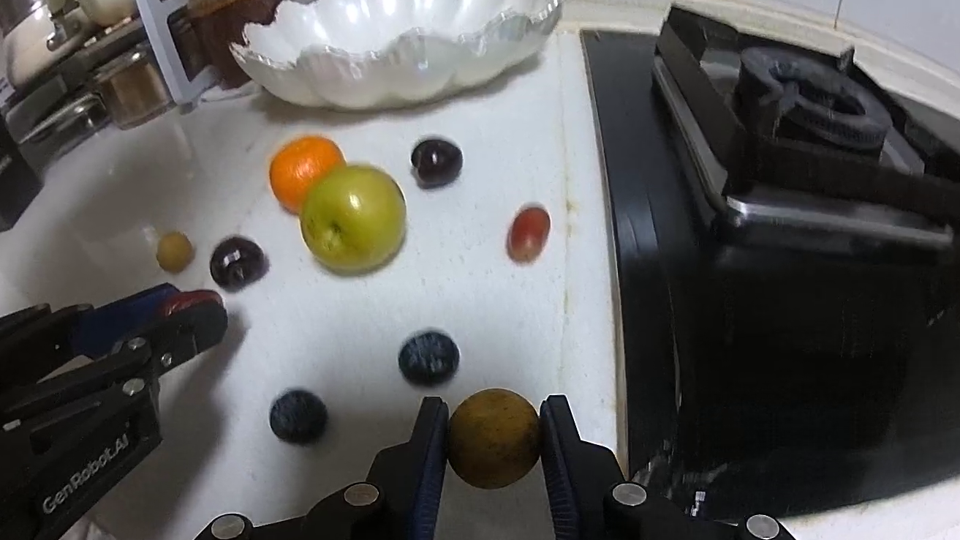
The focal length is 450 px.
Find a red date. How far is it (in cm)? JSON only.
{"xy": [529, 231], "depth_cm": 19.9}
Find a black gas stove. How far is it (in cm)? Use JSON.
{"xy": [846, 310], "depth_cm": 16.7}
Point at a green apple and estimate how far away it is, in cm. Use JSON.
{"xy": [354, 211], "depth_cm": 17.7}
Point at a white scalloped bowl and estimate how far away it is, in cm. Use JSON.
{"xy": [399, 39], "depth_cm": 22.7}
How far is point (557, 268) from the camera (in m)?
0.200
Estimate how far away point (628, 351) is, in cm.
16.3
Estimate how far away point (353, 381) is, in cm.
16.9
